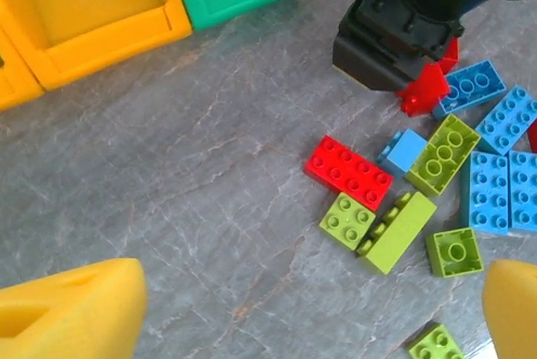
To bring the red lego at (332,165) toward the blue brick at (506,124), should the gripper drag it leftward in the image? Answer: no
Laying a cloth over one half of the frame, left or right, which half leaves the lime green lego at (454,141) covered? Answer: right
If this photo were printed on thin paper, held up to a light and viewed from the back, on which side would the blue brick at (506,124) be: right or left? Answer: left
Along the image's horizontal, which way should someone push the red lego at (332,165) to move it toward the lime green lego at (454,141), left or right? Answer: right
